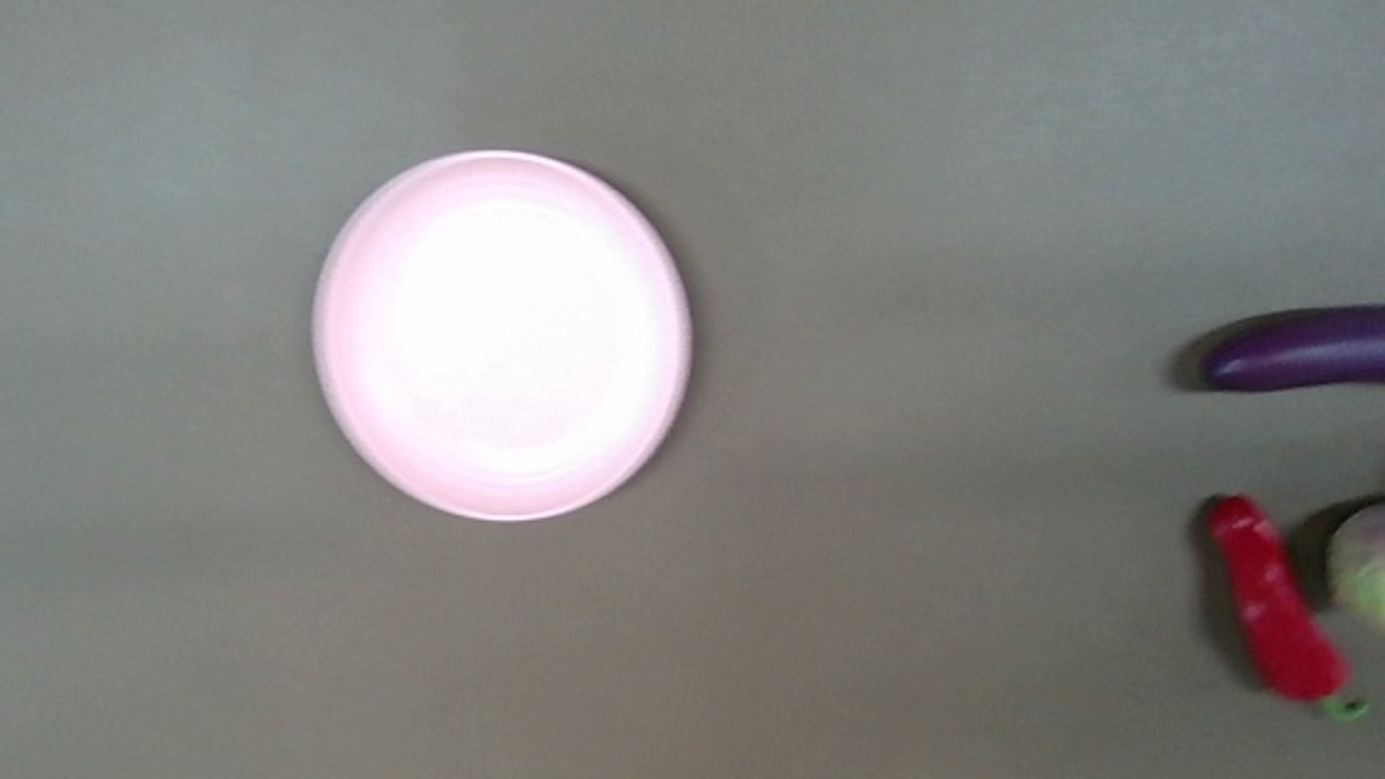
Question: How far back from the lens is the purple eggplant @ (1327,346)?
Answer: 0.486 metres.

Question: How far back from the lens is the red chili pepper @ (1299,661)?
Answer: 0.543 metres.

Question: How far back from the lens is the pink plate @ (501,321)?
Answer: 0.531 metres.

Question: Does a 0.48 metres opening suffice to grasp the pink plate @ (501,321) across its width?
Answer: Yes.

Question: Measure the straight-line distance from the pink plate @ (501,321) to the red chili pepper @ (1299,661).
Answer: 0.495 metres.

